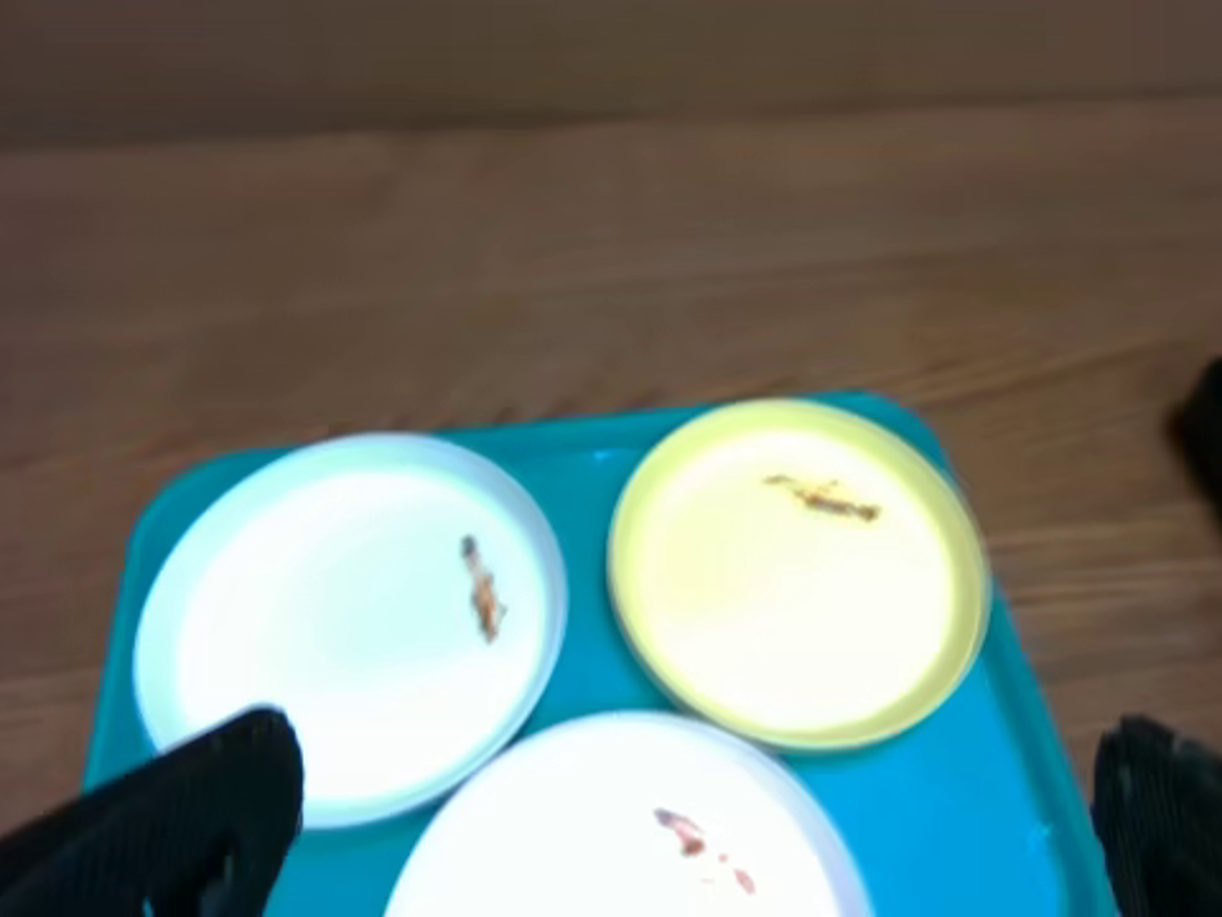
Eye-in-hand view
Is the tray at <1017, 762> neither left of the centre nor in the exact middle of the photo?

yes

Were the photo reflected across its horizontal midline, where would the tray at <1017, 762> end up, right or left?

right

